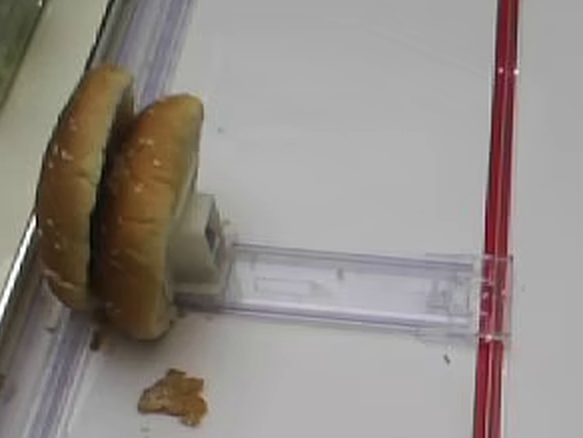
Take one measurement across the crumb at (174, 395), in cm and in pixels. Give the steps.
Actual size ≈ 2.4 cm
Edge pixels: (146, 388), (206, 403)
Apparent size = √((206 − 146)² + (403 − 388)²) = 62 px
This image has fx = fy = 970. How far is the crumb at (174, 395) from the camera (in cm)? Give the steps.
Depth = focal length × actual size ÷ apparent size = 970 × 2.4 ÷ 62 = 37.5 cm
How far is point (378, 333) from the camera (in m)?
0.39
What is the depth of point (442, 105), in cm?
45.1
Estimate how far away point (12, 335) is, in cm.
38.4
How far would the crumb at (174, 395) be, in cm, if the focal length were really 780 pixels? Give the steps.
Depth = focal length × actual size ÷ apparent size = 780 × 2.4 ÷ 62 = 30.2 cm
